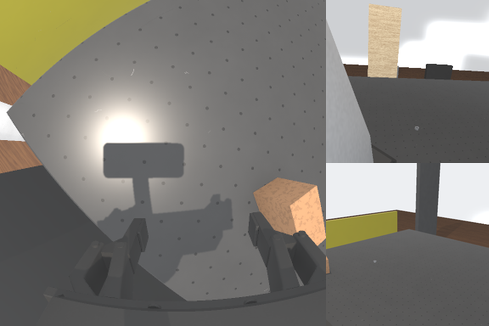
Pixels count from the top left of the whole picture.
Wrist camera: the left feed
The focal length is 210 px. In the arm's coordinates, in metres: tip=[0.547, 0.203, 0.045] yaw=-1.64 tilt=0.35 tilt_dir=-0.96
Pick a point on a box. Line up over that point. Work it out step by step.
Box: at (292, 208)
Where the gripper would land: (175, 199)
Error right in the image ≈ 0.091 m
Error up in the image ≈ -0.006 m
Image right, in the arm's axes = (cos(yaw), sin(yaw)) = (cos(-1.64), sin(-1.64)) = (-0.069, -0.998)
Image up, in the arm's axes = (-sin(yaw), cos(yaw)) = (0.998, -0.069)
Move = error right * image right + error up * image up = 0.091 * (-0.069, -0.998) + (-0.006) * (0.998, -0.069) = (-0.012, -0.090) m
New position = tip + move = (0.547, 0.203) + (-0.012, -0.090) = (0.535, 0.113) m
Distance to move = sqrt((-0.012)^2 + (-0.090)^2) = 0.091 m
Lined up to begin with (within 0.02 m)? 0.091 >= 0.02, so no
